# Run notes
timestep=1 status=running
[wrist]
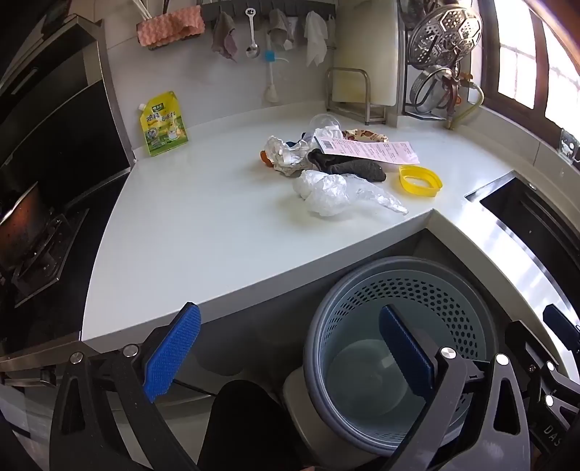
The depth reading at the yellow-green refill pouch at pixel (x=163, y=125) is fifty centimetres.
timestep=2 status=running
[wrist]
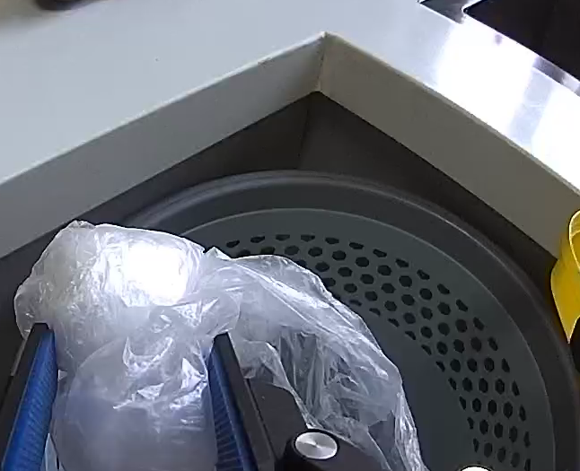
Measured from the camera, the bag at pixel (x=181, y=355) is eleven centimetres away.
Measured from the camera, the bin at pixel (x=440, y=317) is thirty-two centimetres away.
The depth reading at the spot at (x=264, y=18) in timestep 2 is twenty-eight centimetres.
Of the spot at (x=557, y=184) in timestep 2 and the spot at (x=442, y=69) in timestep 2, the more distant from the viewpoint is the spot at (x=442, y=69) in timestep 2.
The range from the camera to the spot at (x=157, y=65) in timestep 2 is twenty-three centimetres.
